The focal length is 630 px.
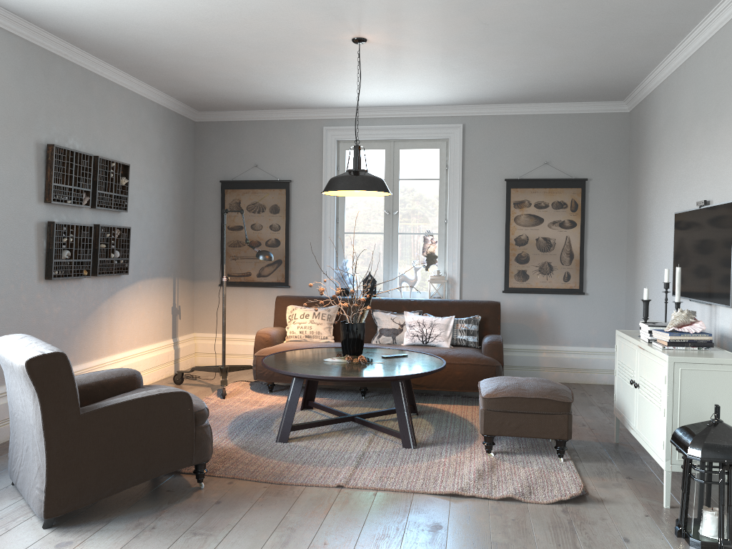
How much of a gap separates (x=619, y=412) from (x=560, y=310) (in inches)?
88.4

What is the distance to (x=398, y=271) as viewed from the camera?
659 cm

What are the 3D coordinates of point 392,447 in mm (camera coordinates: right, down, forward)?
(171, 1128, 4045)

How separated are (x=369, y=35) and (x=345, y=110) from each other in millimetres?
2207

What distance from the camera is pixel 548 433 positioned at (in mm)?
3783

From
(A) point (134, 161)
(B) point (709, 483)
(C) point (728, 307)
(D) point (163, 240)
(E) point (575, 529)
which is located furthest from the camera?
(D) point (163, 240)

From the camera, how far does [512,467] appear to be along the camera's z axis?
12.1 feet

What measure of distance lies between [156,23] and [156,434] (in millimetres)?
2681

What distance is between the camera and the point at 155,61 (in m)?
5.01

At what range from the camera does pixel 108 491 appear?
295cm

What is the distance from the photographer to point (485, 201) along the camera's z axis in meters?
6.38

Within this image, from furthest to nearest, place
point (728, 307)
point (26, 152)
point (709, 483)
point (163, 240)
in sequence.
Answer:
point (163, 240), point (26, 152), point (728, 307), point (709, 483)

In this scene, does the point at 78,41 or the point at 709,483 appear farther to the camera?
the point at 78,41

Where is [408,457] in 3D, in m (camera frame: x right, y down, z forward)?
(0.26, 1.14, 3.86)

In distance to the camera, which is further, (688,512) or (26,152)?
(26,152)

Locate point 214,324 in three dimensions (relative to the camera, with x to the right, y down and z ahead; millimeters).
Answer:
(-1642, 584, 6885)

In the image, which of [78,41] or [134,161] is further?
[134,161]

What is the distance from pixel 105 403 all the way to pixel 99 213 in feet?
8.50

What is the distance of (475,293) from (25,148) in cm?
416

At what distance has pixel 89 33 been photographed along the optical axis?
438 centimetres

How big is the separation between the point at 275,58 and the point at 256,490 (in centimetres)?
321

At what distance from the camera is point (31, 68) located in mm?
4318

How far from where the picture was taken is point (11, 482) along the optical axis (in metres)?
3.36
